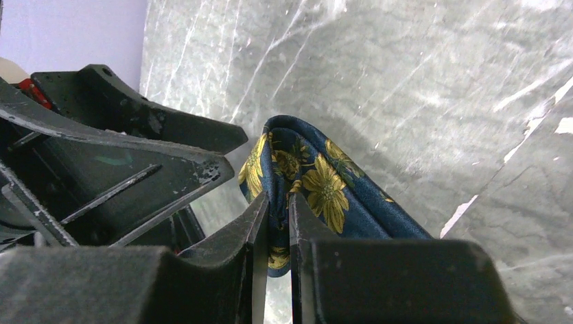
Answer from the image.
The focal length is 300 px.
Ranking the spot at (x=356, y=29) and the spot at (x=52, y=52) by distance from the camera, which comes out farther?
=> the spot at (x=52, y=52)
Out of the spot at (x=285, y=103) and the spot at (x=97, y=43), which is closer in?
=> the spot at (x=285, y=103)
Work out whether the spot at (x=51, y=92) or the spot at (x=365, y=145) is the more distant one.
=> the spot at (x=51, y=92)
